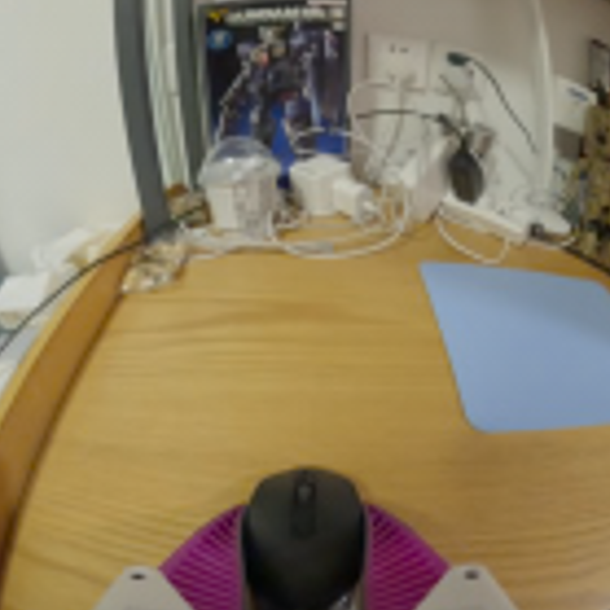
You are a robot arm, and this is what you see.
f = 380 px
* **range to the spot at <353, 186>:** 0.453 m
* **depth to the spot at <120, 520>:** 0.184 m
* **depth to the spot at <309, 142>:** 0.494 m
